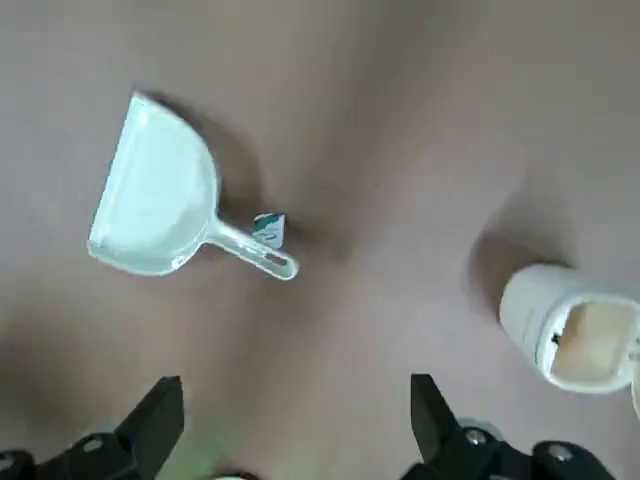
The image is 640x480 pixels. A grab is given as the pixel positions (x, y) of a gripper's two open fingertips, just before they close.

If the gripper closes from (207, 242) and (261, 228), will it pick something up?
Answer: No

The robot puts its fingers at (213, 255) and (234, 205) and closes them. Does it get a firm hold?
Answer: Yes

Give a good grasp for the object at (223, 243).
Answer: [[211, 253], [253, 216]]

